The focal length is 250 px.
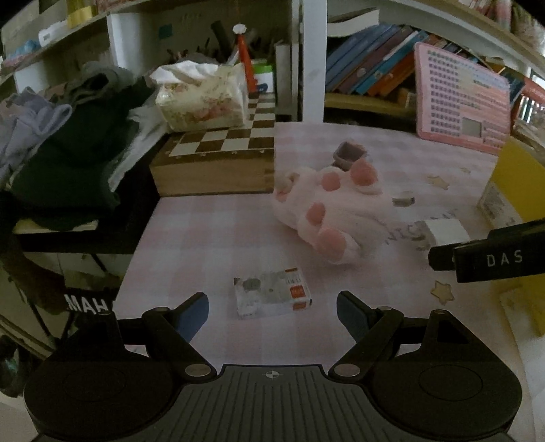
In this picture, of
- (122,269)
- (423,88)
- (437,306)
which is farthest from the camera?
(122,269)

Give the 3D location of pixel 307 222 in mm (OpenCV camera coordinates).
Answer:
(25, -9, 191)

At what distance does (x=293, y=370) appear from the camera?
0.200 feet

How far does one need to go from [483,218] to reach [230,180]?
13.33 inches

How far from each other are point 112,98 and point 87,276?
941 millimetres

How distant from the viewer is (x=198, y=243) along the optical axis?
0.241m

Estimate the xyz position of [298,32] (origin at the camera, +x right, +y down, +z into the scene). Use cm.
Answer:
(4.6, -37.7, 36.1)

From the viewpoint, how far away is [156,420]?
4.0 cm

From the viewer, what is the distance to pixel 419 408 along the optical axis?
1.60 inches

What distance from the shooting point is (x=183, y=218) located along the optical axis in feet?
0.870

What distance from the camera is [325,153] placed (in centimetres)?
36.1

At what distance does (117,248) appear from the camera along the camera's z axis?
26.0 cm

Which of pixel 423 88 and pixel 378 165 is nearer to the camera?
pixel 378 165

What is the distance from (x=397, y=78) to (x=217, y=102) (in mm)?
420

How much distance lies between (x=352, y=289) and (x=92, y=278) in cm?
116.6

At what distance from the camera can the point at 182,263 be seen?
22.3 centimetres

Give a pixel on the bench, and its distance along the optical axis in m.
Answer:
(204, 231), 0.251 m

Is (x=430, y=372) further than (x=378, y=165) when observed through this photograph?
No

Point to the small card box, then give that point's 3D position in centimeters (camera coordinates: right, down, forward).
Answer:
(273, 296), at (-0.1, 4.5, 18.4)

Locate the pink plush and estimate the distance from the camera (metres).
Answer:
[332,214], 0.182 metres
